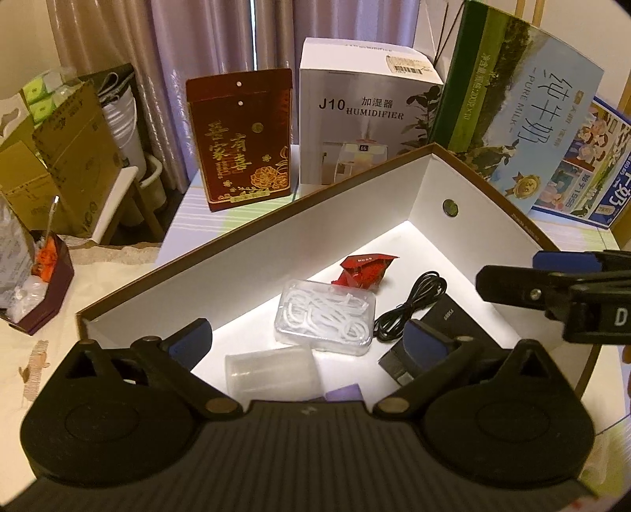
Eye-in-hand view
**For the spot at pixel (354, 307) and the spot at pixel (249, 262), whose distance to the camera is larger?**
spot at pixel (354, 307)

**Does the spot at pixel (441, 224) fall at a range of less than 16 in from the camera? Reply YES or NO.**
YES

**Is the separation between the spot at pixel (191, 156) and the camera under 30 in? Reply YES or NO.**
NO

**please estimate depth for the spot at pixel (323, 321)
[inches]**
9.8

